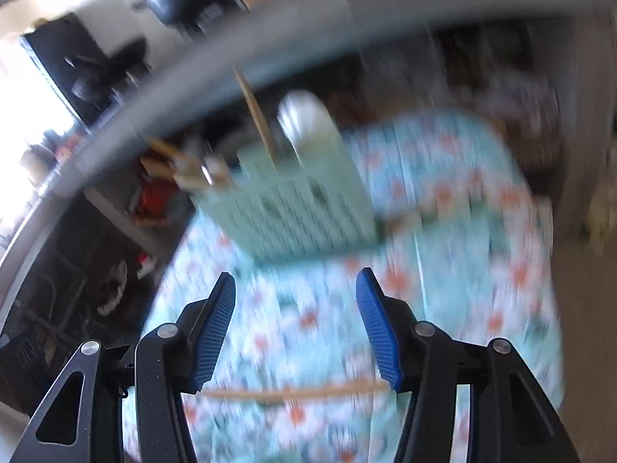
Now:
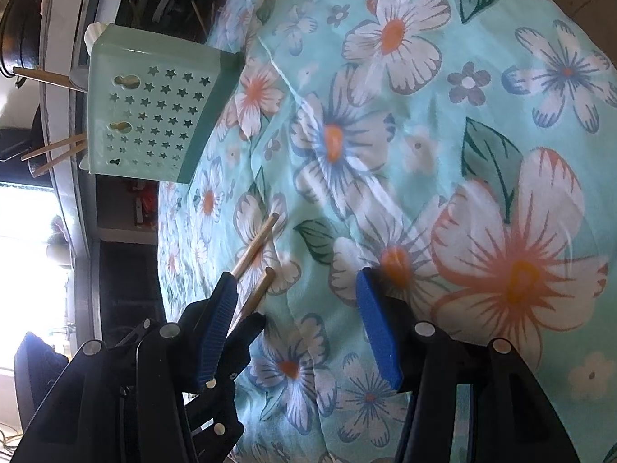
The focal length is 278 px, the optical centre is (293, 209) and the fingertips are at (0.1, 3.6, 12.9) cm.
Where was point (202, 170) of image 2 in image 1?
[310, 288]
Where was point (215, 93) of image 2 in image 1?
[356, 244]
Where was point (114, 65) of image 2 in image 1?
[325, 171]
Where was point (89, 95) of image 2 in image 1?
[269, 162]
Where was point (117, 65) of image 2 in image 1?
[326, 173]
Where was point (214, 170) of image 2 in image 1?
[329, 305]
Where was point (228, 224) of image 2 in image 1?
[334, 358]
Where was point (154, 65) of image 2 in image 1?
[344, 195]
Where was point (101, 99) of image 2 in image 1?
[280, 176]
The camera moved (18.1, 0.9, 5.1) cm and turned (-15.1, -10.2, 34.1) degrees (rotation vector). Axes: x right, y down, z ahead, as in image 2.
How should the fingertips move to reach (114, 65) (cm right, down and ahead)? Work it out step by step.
In image 1: (325, 171)
Lens distortion: too large to triangulate
Estimated depth: about 17.5 cm
Right of the camera: about -15.2 cm
Down from the camera: about -12.2 cm
Offset = (right, down, depth) - fingertips = (-15.2, -12.2, 17.5) - (0.1, 3.6, 12.9) = (-15.3, -15.8, 4.6) cm
If I closed now, would that point be between the fingertips? no
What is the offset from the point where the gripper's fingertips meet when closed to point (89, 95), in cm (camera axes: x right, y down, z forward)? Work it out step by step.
In image 1: (269, 162)
Lens distortion: too large to triangulate
Estimated depth: about 18.9 cm
Right of the camera: about -18.9 cm
Down from the camera: about -10.5 cm
Offset = (right, down, depth) - fingertips = (-18.9, -10.5, 18.9) - (0.1, 3.6, 12.9) = (-19.0, -14.1, 6.0) cm
If I closed now, would that point be between the fingertips? no
